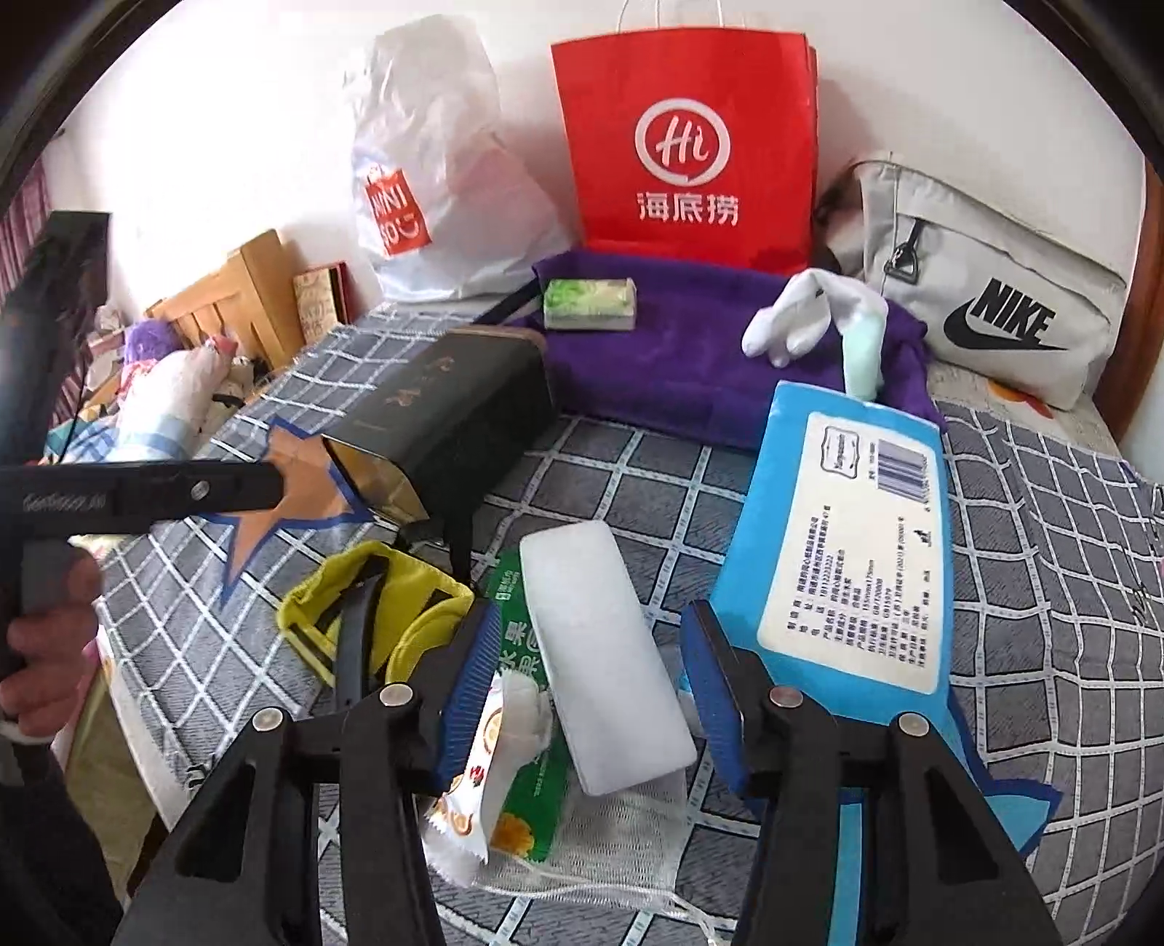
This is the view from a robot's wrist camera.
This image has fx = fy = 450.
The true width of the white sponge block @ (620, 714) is 30 mm.
